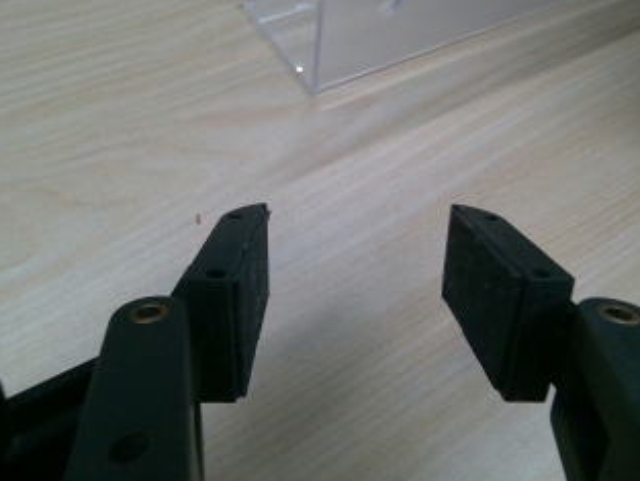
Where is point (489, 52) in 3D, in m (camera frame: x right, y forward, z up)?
(0.077, 0.199, 0.085)

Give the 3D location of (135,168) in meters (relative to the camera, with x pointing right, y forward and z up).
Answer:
(-0.063, 0.155, 0.025)

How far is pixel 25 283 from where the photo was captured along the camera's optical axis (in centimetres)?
13.2

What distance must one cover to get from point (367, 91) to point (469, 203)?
6.3cm

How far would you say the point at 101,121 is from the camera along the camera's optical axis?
0.16 metres

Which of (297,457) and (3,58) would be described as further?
(3,58)

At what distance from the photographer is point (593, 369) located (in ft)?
0.21

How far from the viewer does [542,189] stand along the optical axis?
0.537ft

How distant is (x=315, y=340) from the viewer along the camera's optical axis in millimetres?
130

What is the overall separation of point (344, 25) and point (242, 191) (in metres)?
0.07

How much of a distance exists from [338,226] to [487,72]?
0.345 feet

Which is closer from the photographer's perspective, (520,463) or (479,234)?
(479,234)

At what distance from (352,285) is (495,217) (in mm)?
55

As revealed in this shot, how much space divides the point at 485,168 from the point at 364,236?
0.06 metres

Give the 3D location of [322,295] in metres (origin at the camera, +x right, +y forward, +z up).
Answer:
(0.001, 0.137, -0.017)

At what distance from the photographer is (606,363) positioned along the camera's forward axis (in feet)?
0.20

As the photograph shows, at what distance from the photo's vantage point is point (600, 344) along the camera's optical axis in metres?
0.06

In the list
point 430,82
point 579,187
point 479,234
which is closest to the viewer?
point 479,234

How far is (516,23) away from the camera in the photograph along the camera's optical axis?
210mm

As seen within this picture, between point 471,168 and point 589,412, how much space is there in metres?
0.11

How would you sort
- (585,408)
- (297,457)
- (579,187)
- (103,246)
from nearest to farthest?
(585,408)
(297,457)
(103,246)
(579,187)

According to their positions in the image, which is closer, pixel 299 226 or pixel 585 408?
pixel 585 408

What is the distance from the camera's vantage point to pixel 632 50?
20.8cm
